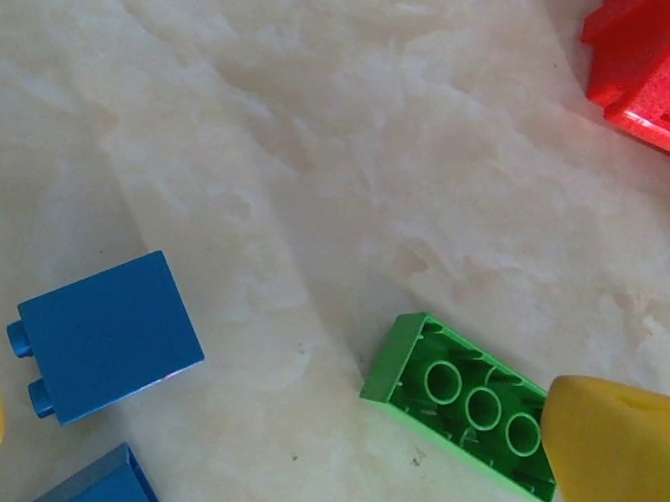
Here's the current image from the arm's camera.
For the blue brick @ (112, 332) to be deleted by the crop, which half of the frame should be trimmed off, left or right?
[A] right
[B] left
B
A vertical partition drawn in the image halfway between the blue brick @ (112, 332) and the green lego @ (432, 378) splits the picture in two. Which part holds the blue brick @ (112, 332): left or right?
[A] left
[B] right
A
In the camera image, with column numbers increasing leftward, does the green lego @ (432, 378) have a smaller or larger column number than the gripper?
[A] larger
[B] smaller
B
